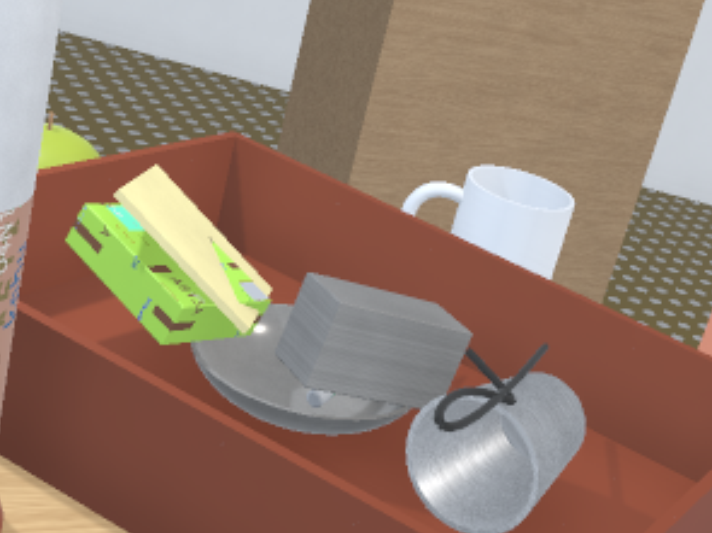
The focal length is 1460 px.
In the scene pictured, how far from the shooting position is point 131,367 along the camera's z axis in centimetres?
63.7

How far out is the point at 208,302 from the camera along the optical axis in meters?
0.759

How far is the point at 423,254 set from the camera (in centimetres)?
88.9

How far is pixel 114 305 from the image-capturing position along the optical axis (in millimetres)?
853
